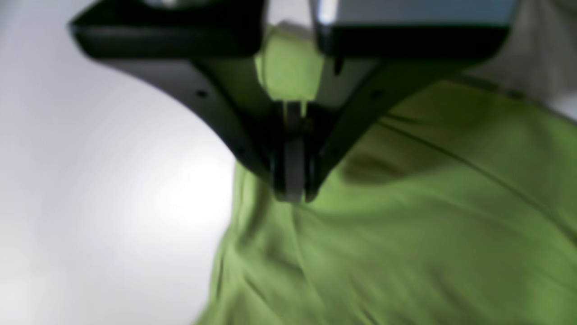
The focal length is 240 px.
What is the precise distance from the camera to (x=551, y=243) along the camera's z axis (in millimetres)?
111

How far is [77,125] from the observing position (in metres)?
0.219

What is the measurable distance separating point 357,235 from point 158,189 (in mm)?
150

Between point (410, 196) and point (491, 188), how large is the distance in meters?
0.035

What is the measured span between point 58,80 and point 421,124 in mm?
312

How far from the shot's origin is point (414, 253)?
130 mm

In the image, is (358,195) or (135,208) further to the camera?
(135,208)

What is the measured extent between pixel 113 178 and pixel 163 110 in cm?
7.4

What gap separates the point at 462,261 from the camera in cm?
12.3

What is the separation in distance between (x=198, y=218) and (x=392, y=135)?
0.463ft

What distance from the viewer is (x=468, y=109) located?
123mm

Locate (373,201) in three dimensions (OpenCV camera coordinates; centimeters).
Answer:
(4.9, 2.2, 13.7)

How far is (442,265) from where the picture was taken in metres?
0.126

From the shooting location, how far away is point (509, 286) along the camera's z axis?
0.385 ft

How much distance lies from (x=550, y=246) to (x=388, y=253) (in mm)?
73

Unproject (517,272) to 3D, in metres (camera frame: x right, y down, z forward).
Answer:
(0.111, 0.053, 0.116)

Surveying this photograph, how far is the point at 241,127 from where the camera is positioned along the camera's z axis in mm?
70

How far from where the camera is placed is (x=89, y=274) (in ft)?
0.691

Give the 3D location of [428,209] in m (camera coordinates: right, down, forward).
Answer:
(0.074, 0.025, 0.129)

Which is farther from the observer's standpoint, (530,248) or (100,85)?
(100,85)
